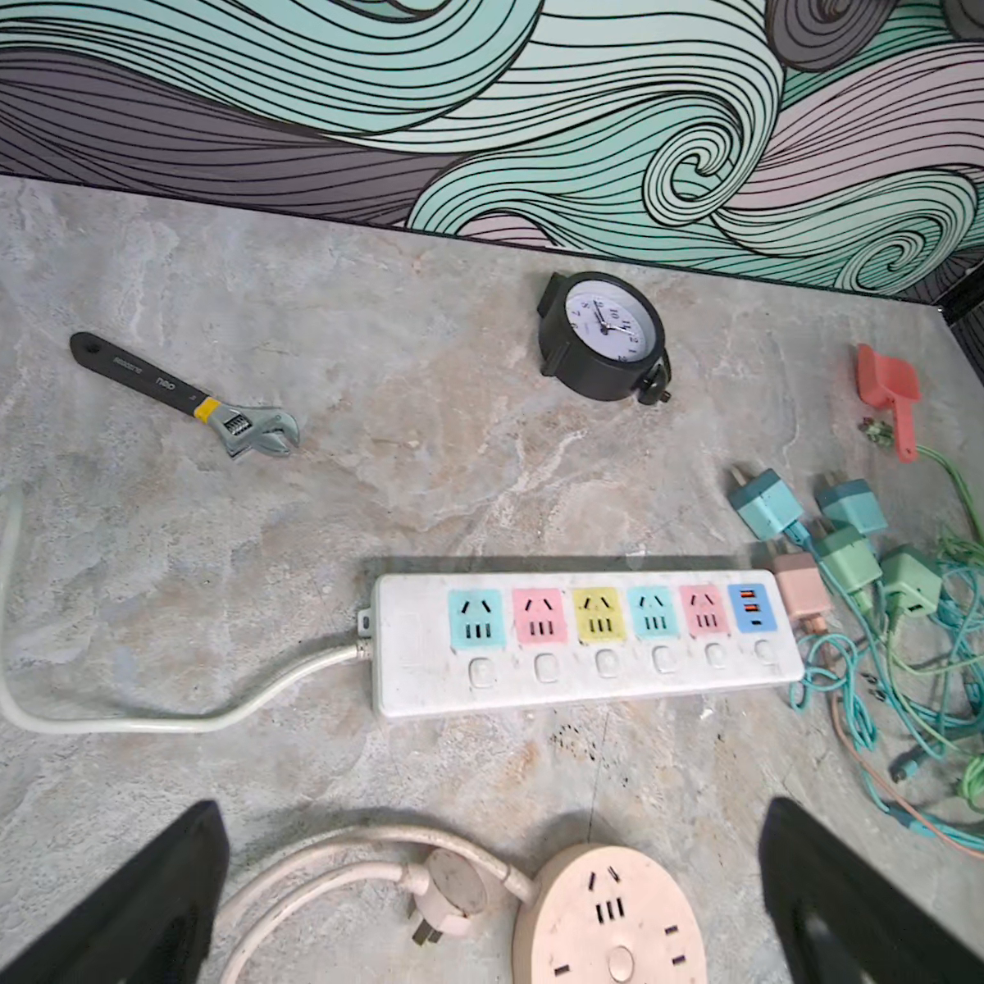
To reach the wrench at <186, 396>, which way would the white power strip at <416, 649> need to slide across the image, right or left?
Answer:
left
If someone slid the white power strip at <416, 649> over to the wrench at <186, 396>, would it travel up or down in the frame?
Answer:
up
